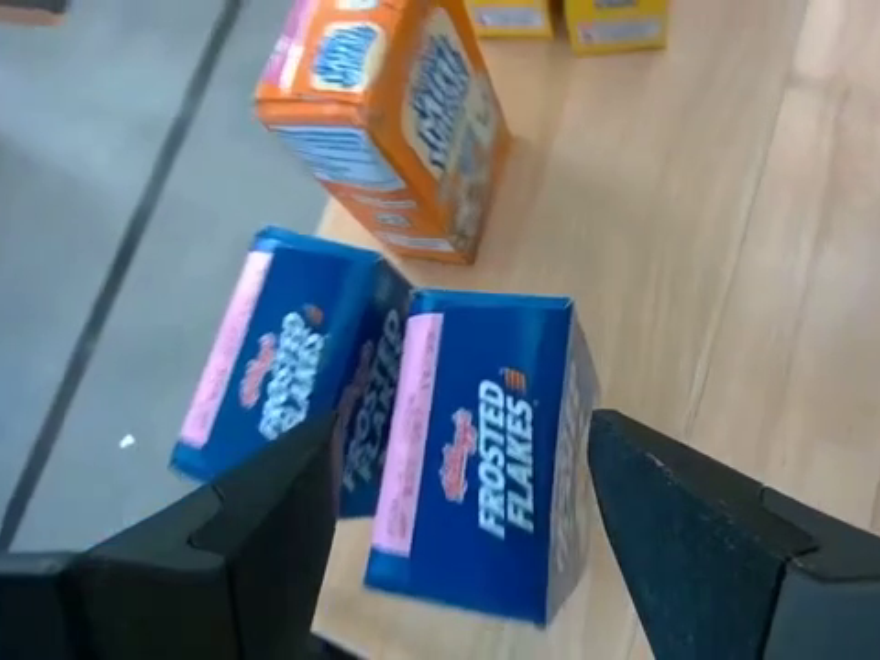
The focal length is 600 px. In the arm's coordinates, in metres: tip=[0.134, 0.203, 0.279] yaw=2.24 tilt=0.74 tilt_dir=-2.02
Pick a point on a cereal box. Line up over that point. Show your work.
Cereal box: pixel (303, 358)
Spot straight below the gripper: (503, 450)
Offset right in the picture ≈ -0.051 m
Offset up in the picture ≈ 0.025 m
Picture right, in the arm's axes = (cos(yaw), sin(yaw)) = (cos(2.24), sin(2.24)) = (-0.620, 0.784)
Picture up, in the arm's axes = (-sin(yaw), cos(yaw)) = (-0.784, -0.620)
Move = offset right · picture right + offset up · picture up = -0.051 · (-0.620, 0.784) + 0.025 · (-0.784, -0.620) = (0.012, -0.055) m
Goal = tip + move = (0.134, 0.203) + (0.012, -0.055) = (0.146, 0.148) m
Length of the move = √(0.012² + (-0.055)²) = 0.056 m
Already lined up (within 0.02 m)? 0.056 ≥ 0.02, so no
